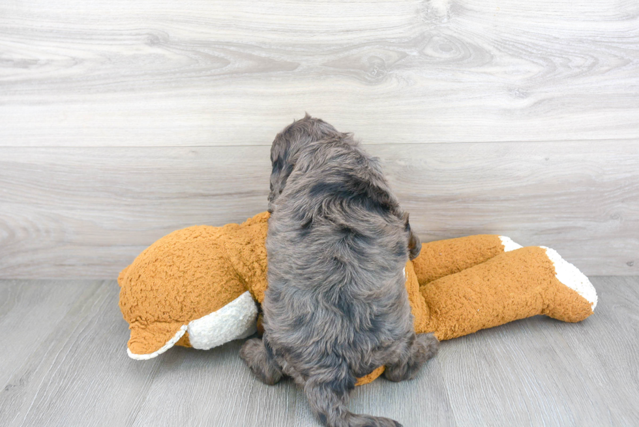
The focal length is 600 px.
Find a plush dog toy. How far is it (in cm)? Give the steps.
Location: (437, 287)
Endpoints: (120, 291), (590, 284)
Size in pixels = sqrt((590 - 120)^2 + (291 - 284)^2) = 470 px
Real size ≈ 72.0 cm
Depth = focal length * real size / size in pixels = 600 * 72.0 / 470 = 91.9 cm
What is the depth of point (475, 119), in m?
1.022
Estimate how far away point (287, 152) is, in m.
0.859
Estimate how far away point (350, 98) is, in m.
1.009
